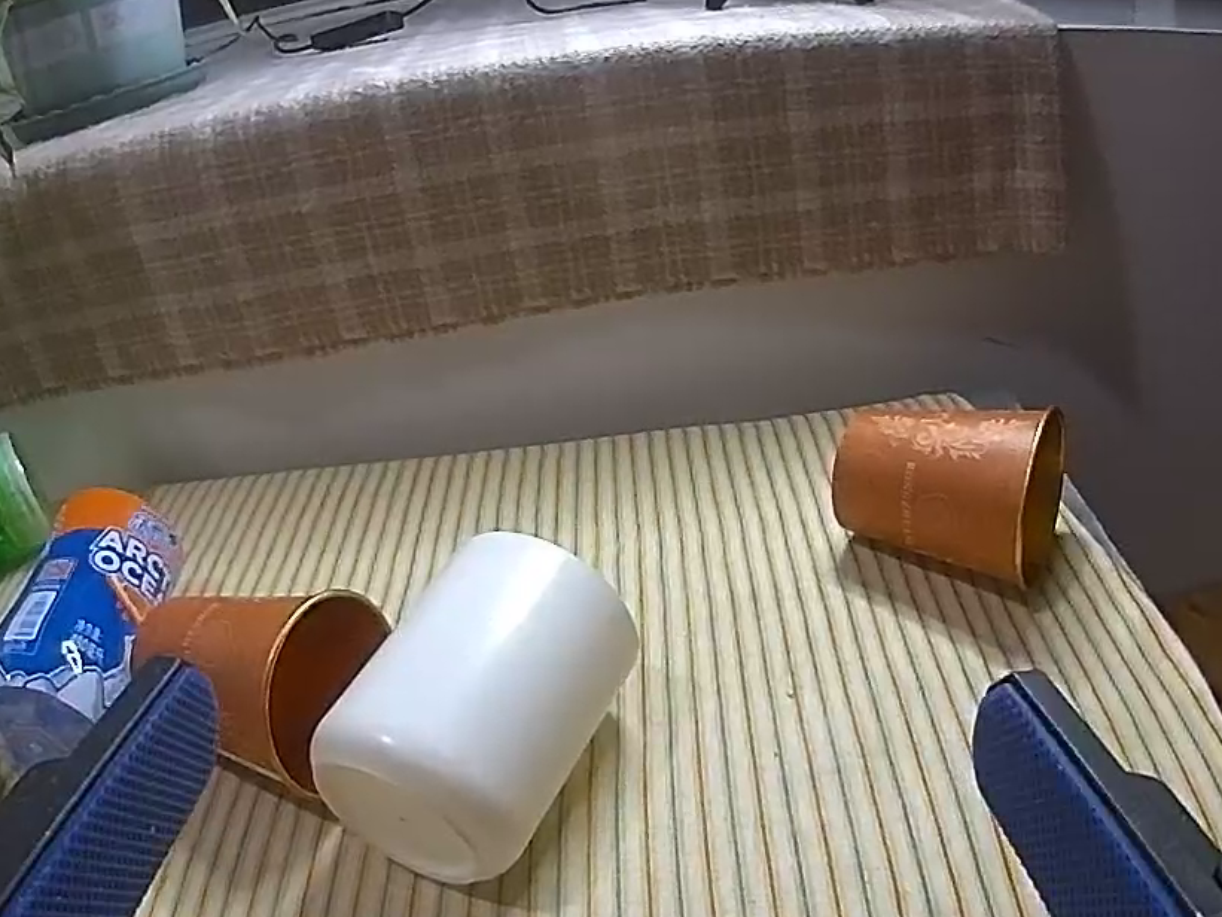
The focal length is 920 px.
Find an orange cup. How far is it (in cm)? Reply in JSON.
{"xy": [965, 489], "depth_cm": 32.2}
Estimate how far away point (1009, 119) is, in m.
0.43
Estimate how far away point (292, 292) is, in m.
0.46
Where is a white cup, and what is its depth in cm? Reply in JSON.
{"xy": [444, 756], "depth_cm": 23.1}
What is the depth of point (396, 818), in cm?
23.9
